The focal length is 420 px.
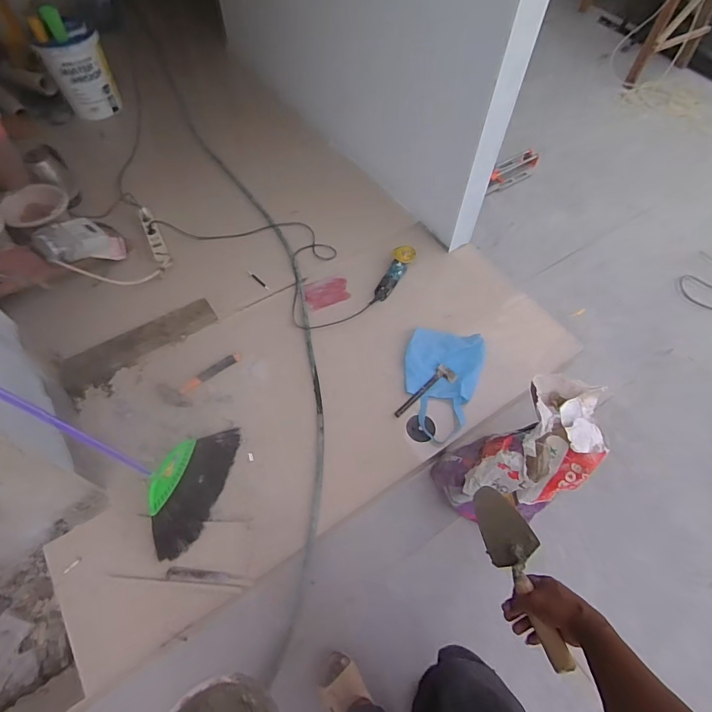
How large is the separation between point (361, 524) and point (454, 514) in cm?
29.4

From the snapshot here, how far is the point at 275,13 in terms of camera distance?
78.97 inches

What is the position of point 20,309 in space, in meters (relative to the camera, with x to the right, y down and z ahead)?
(-1.137, -0.158, 1.424)

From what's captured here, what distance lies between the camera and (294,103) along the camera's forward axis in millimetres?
2266

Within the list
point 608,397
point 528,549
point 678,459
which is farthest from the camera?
point 608,397

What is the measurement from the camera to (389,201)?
6.364 ft

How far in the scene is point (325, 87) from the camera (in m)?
2.07

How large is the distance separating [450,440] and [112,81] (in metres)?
2.45

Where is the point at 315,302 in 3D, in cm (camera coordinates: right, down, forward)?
(-15.6, -20.6, 162.1)

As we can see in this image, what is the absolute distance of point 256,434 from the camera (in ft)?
4.55

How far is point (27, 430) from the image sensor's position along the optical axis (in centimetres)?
94.0

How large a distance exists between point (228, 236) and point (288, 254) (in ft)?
0.91

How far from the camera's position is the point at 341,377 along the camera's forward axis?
1494 millimetres

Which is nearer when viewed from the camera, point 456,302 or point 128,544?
point 128,544

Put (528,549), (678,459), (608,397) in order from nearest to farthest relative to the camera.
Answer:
(528,549) → (678,459) → (608,397)

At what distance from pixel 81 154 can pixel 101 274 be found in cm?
75.0

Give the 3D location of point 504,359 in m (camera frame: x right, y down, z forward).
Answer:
(0.562, 0.014, 1.589)

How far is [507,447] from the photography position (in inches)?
40.52

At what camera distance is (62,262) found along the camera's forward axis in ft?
5.14

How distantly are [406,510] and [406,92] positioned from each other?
170.8cm

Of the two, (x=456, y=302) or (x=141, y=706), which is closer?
(x=141, y=706)

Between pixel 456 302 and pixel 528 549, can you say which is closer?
pixel 528 549

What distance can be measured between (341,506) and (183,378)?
2.369 feet
